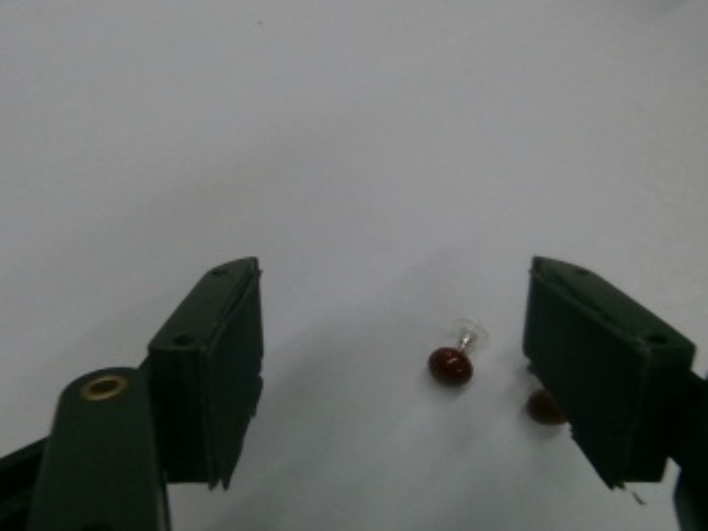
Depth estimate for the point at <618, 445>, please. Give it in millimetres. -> Its depth is about 74 mm.
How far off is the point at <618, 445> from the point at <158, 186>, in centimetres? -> I get 14.9 cm.
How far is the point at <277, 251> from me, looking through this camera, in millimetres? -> The depth is 151 mm.
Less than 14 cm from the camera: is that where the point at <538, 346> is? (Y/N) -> Y
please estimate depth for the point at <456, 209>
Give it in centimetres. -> I'd estimate 16.4 cm.
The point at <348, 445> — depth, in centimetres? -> Maybe 12.2 cm.
